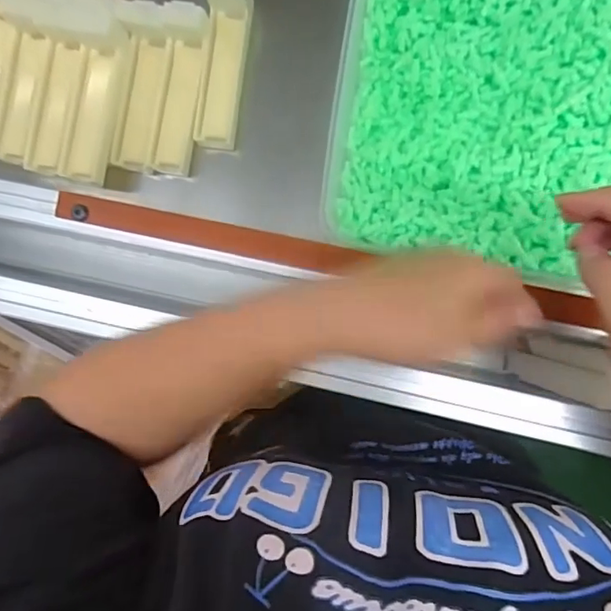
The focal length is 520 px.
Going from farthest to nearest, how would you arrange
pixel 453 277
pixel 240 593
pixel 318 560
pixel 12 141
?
pixel 12 141 > pixel 453 277 > pixel 318 560 > pixel 240 593

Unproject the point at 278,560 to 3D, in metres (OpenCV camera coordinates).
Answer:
(-0.011, 0.105, 0.211)

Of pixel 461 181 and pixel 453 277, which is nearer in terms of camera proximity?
pixel 453 277

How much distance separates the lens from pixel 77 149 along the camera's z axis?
47.5 cm

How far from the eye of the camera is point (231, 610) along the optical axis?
0.188 metres

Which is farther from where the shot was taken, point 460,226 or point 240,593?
point 460,226

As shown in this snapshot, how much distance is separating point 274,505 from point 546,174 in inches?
12.71

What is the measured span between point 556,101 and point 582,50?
38 millimetres

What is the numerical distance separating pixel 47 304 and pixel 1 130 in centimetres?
20.3

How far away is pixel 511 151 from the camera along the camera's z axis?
0.420 metres

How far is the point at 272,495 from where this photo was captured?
243 millimetres

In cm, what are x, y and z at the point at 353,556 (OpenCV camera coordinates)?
(2.0, 10.7, 22.0)

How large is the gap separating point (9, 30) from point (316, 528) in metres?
0.517

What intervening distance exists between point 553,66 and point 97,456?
415mm

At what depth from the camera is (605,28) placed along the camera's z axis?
0.392m

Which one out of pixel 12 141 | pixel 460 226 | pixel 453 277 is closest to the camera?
pixel 453 277

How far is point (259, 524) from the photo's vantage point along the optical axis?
8.87 inches

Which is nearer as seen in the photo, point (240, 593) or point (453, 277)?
point (240, 593)

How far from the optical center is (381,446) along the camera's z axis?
33.0 centimetres

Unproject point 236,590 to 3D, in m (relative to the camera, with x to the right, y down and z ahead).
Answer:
(-0.026, 0.109, 0.195)

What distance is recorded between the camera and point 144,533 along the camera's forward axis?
0.773 ft

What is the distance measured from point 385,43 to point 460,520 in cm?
37.4

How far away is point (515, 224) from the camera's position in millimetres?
407
